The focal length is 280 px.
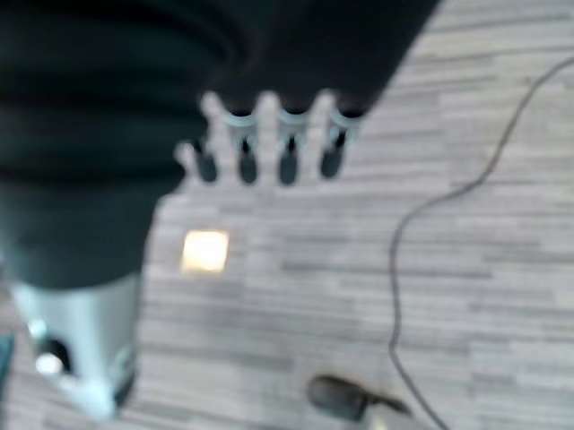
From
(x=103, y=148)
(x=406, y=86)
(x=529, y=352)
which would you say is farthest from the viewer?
(x=406, y=86)

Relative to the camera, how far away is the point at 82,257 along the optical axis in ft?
0.347

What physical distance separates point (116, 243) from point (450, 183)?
0.733 m

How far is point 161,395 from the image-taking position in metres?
0.685

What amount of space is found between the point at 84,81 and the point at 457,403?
73.3cm

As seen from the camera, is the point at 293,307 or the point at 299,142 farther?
the point at 293,307

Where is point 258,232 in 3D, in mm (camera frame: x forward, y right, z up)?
(736, -38, -10)

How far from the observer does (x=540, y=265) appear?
1.896ft

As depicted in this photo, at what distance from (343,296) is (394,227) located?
0.656 feet

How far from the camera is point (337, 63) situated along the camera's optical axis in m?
0.081

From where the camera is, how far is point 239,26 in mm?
65

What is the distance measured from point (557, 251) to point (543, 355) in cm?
21.1

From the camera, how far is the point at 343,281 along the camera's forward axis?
0.655 m

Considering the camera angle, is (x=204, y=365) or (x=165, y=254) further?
(x=165, y=254)

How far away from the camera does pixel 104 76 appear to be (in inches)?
3.38

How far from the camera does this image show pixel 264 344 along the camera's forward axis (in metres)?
0.658

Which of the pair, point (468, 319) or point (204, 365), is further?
point (204, 365)

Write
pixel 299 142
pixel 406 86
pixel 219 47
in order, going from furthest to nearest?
1. pixel 406 86
2. pixel 299 142
3. pixel 219 47

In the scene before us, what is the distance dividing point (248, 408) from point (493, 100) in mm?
931

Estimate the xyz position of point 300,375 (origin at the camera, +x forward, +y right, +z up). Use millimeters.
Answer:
(625, 58, -324)

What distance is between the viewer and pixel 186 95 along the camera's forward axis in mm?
72

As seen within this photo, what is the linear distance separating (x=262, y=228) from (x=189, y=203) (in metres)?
0.238

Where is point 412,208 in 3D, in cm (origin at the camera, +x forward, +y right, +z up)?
(66.7, 32.6, 4.8)
